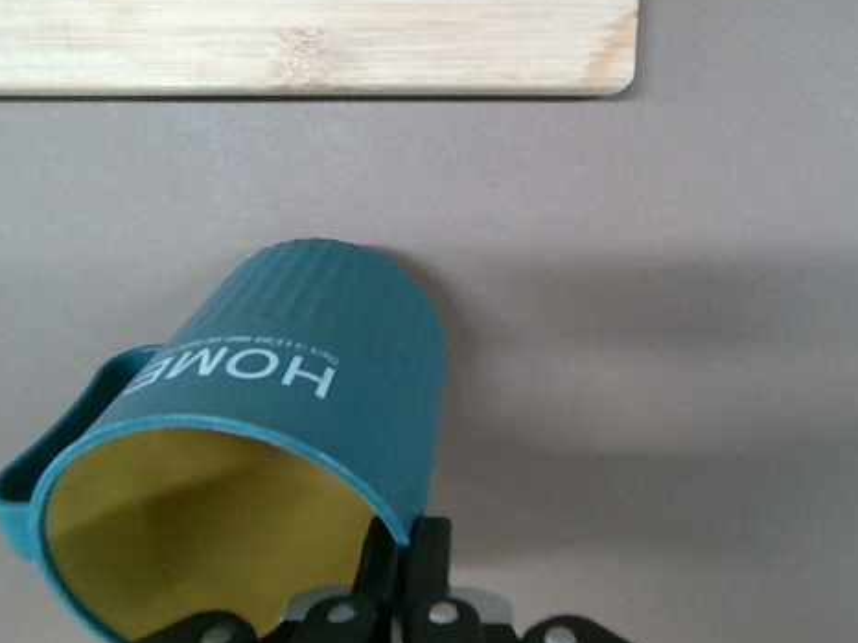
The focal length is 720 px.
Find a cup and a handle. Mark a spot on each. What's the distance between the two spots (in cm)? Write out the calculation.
Cup: at (221, 465), depth ≈ 22.0 cm
Handle: at (8, 496), depth ≈ 18.4 cm
Offset across the image ≈ 4.4 cm
Depth offset = 22.0 − 18.4 = 3.6 cm
Total distance = √(offset across the image² + depth offset²) = √(4.4² + 3.6²) = 5.7 cm
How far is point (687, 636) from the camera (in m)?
0.256
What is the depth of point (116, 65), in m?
0.224
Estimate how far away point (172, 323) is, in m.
0.249
